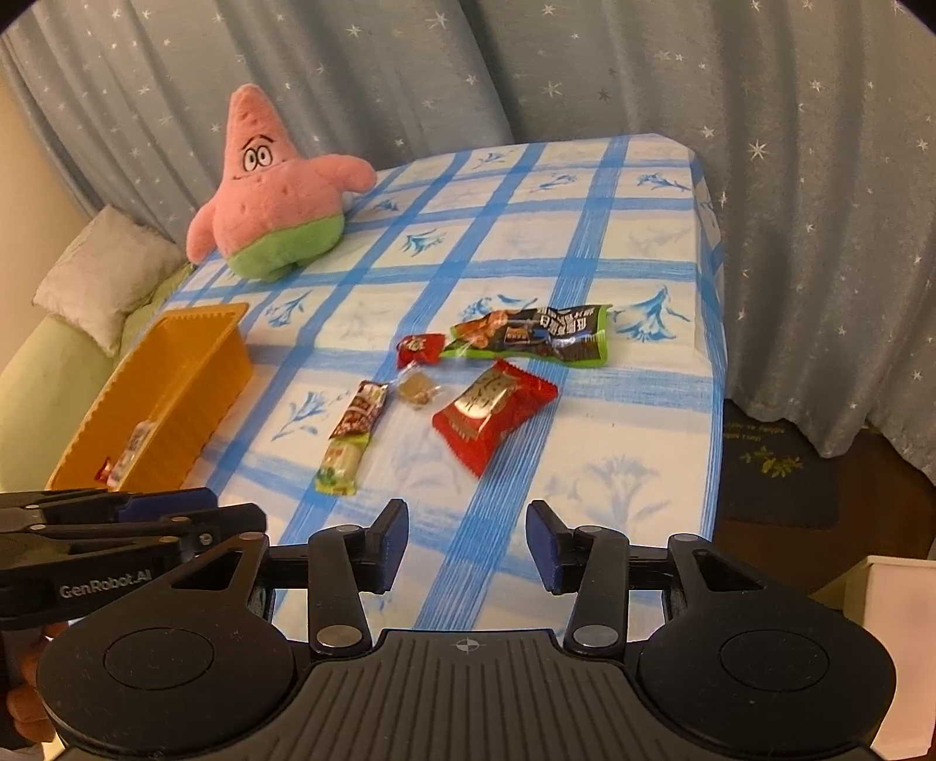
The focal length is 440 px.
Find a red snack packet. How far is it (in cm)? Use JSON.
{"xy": [505, 394], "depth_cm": 23.5}
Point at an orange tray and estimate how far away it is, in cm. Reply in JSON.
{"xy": [154, 376], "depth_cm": 42.3}
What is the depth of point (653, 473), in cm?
20.7
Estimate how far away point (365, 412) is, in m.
0.28
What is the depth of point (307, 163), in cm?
42.8
